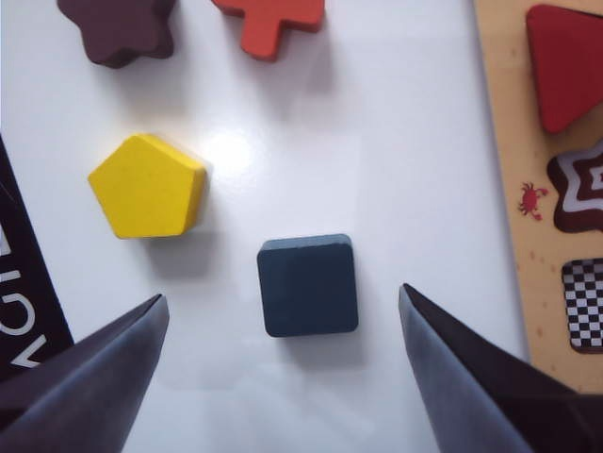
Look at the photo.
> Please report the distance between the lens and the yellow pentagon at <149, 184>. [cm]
13.1 cm
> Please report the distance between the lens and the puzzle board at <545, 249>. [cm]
13.6 cm
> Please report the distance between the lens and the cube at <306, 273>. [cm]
13.4 cm
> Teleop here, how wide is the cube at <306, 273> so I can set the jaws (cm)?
2.9 cm
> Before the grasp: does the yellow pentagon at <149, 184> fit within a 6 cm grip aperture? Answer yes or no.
yes
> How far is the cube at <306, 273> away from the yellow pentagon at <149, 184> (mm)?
55 mm
